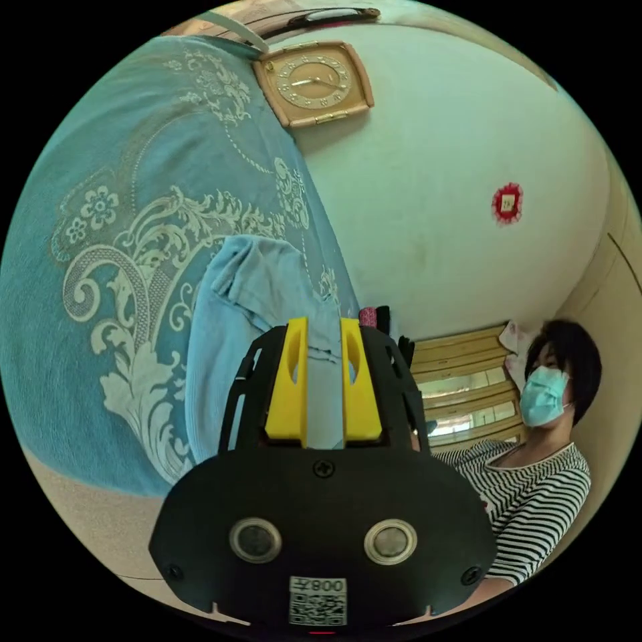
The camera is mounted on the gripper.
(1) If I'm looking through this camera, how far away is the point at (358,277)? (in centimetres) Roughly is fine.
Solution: Around 145 centimetres.
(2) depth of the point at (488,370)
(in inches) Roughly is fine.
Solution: The point at (488,370) sits about 68 inches away.
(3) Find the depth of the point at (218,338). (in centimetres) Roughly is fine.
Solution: It's about 20 centimetres away.
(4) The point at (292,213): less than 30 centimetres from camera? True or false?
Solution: false
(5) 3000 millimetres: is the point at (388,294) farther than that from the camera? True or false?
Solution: false
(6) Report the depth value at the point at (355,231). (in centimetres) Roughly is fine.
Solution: Looks like 110 centimetres.
